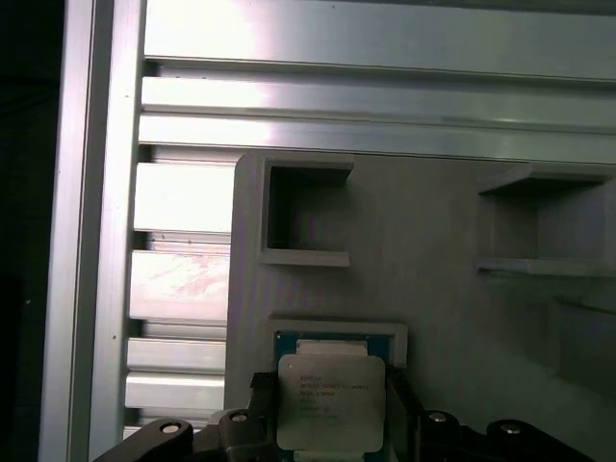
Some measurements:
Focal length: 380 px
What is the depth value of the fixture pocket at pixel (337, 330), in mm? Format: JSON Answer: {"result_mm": 154}
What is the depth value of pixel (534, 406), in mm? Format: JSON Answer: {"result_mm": 166}
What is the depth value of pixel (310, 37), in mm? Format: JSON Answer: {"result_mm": 175}
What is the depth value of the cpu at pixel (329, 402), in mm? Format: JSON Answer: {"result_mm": 147}
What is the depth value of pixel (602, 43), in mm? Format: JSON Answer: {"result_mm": 177}
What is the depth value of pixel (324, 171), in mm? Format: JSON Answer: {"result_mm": 137}
